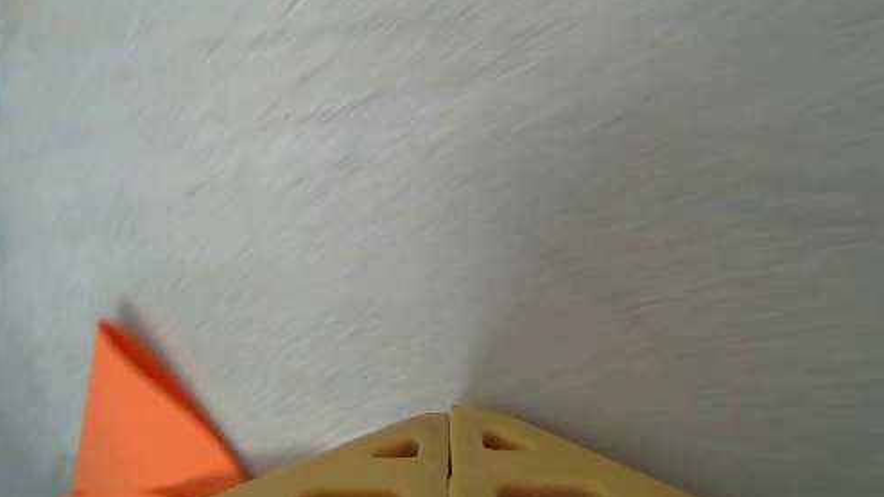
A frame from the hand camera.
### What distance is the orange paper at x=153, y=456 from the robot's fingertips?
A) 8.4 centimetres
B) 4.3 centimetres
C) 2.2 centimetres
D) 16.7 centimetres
A) 8.4 centimetres

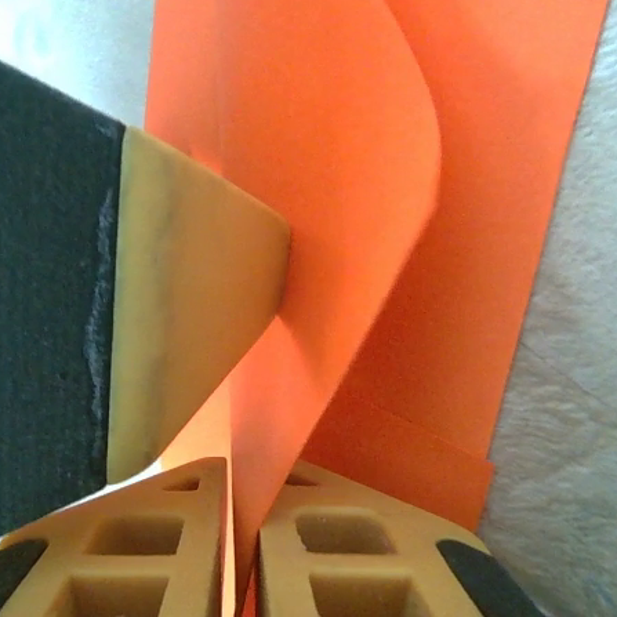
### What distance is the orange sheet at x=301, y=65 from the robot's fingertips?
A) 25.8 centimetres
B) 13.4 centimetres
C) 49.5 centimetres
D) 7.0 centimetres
D) 7.0 centimetres

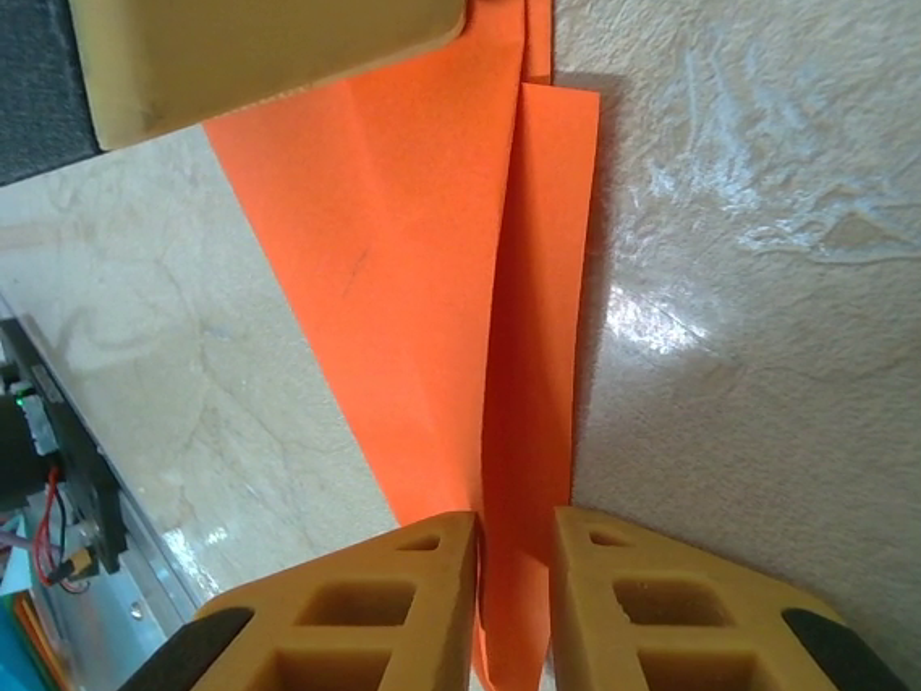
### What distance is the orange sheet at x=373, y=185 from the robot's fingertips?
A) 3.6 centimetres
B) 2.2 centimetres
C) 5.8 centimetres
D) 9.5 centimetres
C) 5.8 centimetres

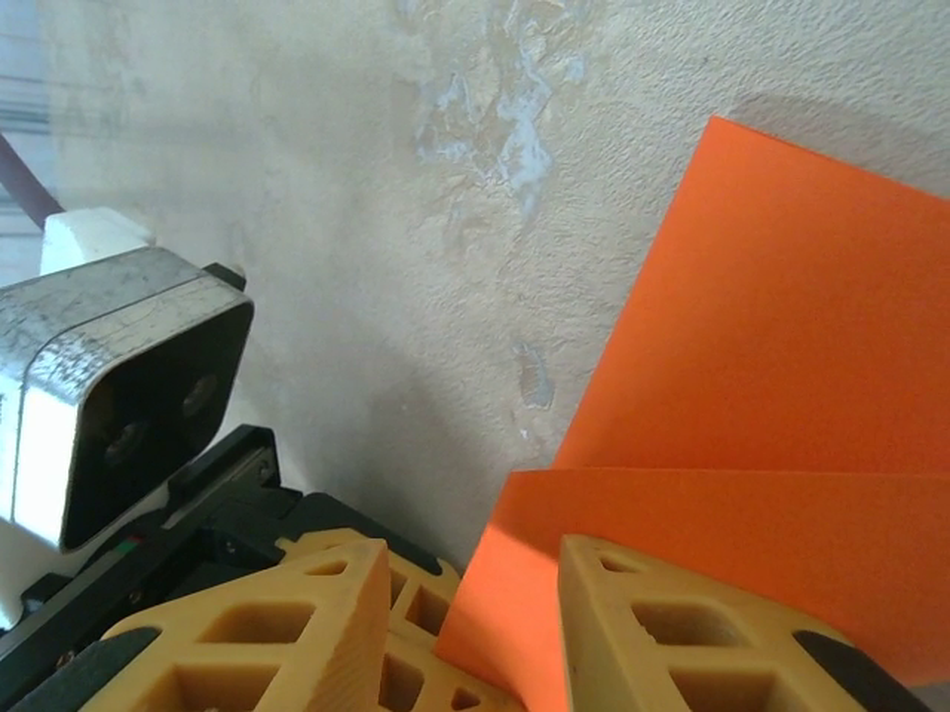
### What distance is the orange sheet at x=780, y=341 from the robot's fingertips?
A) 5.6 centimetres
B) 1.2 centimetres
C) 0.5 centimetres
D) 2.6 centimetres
A) 5.6 centimetres

